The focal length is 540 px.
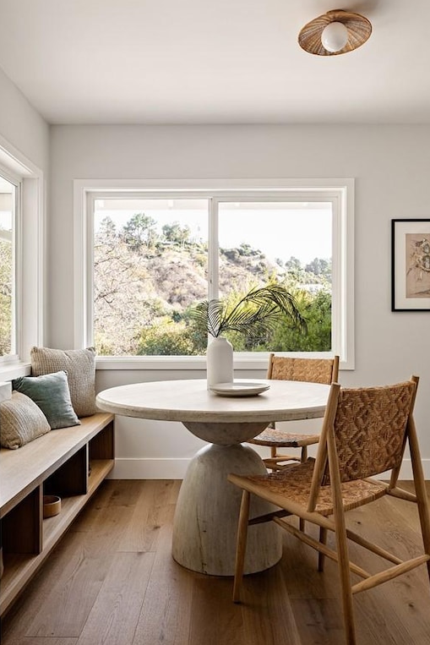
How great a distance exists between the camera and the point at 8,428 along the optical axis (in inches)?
106

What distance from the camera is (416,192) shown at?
384 centimetres

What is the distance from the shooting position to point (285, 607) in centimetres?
204

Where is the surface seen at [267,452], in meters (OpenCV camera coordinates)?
(0.37, 0.93, 3.89)

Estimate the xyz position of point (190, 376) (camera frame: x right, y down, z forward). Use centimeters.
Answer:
(-17, 38, 385)

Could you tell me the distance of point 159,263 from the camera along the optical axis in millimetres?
3967

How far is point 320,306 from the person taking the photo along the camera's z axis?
13.1 feet

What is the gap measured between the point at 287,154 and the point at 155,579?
2844 millimetres

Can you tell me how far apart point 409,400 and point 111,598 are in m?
1.36

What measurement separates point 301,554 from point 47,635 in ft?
3.92

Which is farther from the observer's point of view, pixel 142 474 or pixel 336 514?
pixel 142 474

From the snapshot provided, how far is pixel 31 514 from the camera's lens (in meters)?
2.18

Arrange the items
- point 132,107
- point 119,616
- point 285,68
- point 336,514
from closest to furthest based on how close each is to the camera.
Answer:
point 336,514, point 119,616, point 285,68, point 132,107

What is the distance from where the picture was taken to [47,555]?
2382 millimetres

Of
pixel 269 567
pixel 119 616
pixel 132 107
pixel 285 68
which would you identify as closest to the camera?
pixel 119 616

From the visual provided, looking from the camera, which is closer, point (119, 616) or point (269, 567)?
point (119, 616)

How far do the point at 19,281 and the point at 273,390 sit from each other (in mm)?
1954

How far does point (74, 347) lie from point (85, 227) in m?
0.86

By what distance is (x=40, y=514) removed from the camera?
2.21 m

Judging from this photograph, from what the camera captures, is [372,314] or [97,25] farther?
[372,314]

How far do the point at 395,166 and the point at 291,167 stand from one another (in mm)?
730

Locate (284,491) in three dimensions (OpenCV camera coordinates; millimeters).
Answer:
(246, 602, 1932)

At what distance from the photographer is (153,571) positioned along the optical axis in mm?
2347
